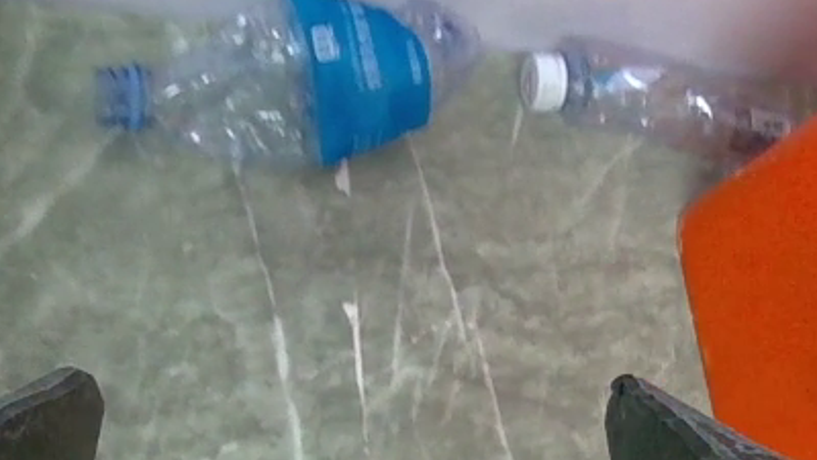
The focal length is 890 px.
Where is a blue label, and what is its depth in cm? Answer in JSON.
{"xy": [366, 50], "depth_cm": 45.0}
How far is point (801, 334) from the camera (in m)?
0.440
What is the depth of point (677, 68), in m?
0.538
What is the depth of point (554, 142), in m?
0.529
